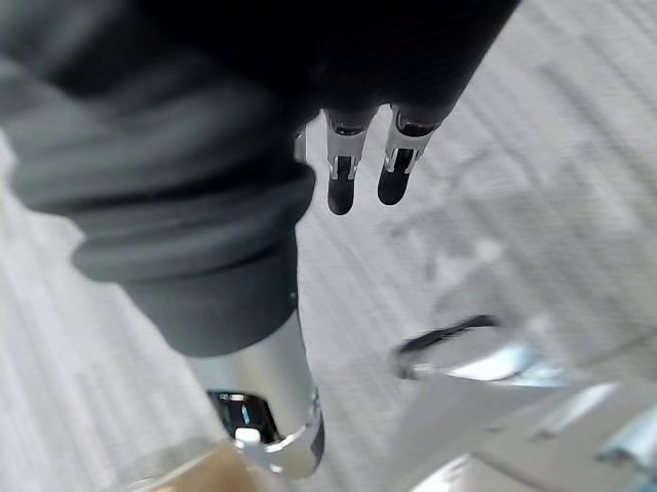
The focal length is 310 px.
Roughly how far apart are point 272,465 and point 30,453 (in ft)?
3.953

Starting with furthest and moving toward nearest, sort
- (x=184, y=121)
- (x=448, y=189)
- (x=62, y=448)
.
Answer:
(x=62, y=448), (x=448, y=189), (x=184, y=121)

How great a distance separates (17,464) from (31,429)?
0.483ft

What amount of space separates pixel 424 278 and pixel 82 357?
33.11 inches

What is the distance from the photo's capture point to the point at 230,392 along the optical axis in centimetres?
7.4

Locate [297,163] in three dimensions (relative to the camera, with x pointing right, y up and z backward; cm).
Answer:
(-0.4, 1.9, -6.2)

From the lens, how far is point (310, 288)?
0.567 metres

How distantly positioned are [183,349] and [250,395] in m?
0.021

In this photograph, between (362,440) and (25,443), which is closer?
(362,440)

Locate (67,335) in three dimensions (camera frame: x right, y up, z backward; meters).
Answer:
(-0.652, -0.204, -0.796)

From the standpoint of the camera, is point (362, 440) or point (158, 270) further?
point (362, 440)

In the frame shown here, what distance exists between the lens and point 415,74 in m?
0.062

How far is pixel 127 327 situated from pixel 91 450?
33.5cm

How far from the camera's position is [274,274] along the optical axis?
6.4cm

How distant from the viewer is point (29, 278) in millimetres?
860

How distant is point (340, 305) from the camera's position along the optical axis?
545 mm

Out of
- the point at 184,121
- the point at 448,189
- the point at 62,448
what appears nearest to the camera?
the point at 184,121

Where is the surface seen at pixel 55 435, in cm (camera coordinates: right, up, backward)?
(-69.8, -47.3, -80.7)

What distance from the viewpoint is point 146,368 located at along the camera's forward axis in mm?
696

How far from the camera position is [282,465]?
96mm

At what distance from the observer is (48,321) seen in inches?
32.50

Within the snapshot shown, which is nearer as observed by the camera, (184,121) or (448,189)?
(184,121)

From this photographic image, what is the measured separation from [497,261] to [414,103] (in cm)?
47.0
